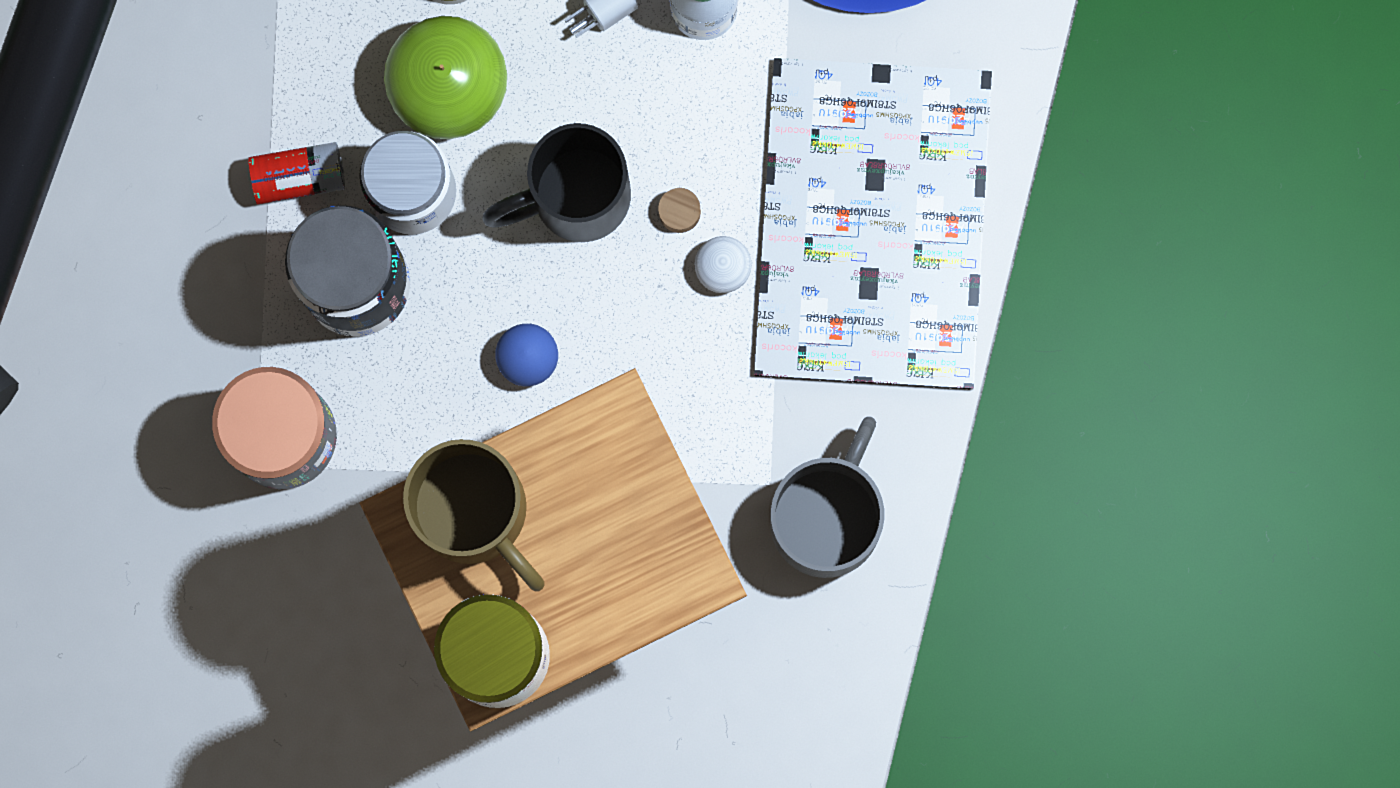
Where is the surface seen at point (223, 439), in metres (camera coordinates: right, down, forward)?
(-0.314, 0.030, 3.254)

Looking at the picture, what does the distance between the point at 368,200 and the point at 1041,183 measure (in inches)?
39.77

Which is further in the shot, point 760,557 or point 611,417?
point 760,557

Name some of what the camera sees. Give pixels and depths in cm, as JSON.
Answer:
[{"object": "can", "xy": [274, 428], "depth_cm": 325.4}, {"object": "mug", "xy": [468, 505], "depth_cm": 313.3}]

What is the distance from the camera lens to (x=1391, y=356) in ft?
13.618

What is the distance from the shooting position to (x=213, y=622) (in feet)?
11.003

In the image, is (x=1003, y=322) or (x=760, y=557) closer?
(x=760, y=557)

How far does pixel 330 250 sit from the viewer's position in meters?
3.224

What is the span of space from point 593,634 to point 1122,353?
3.687 ft

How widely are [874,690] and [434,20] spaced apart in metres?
0.542

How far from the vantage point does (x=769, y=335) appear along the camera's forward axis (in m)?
3.357

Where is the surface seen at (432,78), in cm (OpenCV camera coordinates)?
(-17.9, -21.1, 330.9)

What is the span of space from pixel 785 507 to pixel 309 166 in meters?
0.397

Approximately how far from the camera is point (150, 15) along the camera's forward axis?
3.392m

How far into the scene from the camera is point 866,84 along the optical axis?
337.2 cm

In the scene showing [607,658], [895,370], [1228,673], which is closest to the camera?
[607,658]

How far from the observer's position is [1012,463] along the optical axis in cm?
414.6

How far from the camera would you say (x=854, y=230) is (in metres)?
3.363
